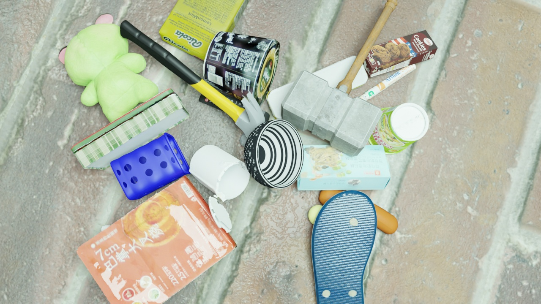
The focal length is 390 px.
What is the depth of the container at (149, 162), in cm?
72.8
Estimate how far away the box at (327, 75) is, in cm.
78.2
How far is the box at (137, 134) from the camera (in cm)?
71.9
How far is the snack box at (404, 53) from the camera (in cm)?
79.0
